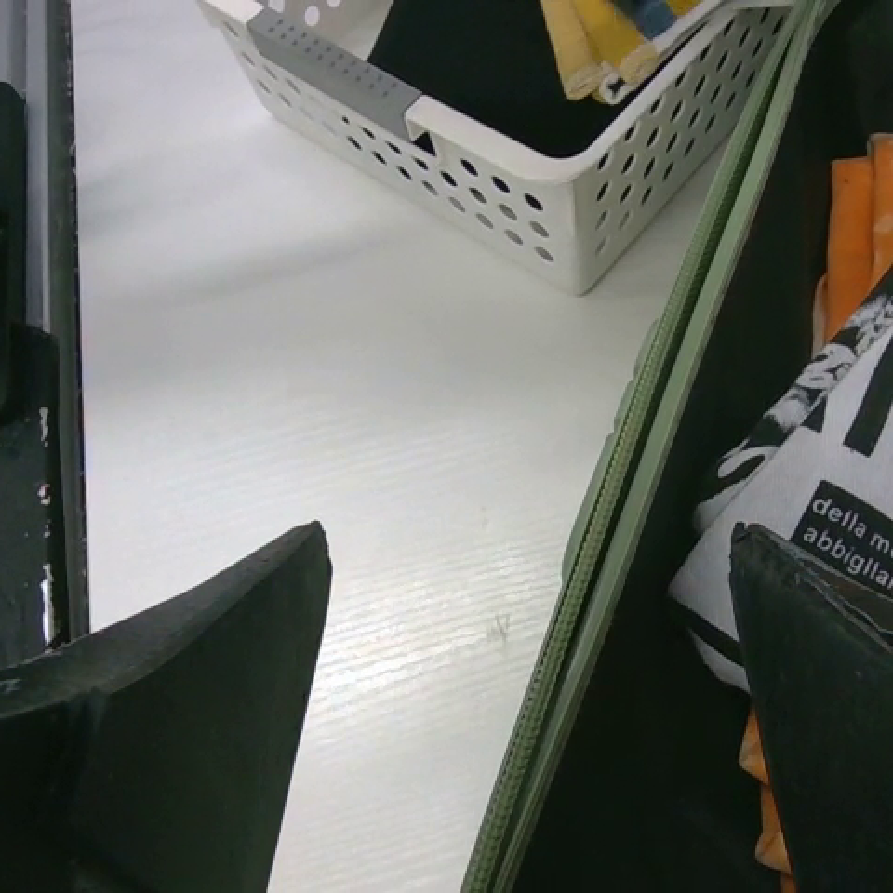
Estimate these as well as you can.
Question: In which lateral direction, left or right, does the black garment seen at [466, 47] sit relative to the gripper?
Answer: left

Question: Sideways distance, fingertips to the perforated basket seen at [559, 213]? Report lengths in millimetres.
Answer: 9 right

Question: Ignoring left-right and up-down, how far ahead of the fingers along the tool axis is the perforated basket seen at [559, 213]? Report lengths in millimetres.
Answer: 148

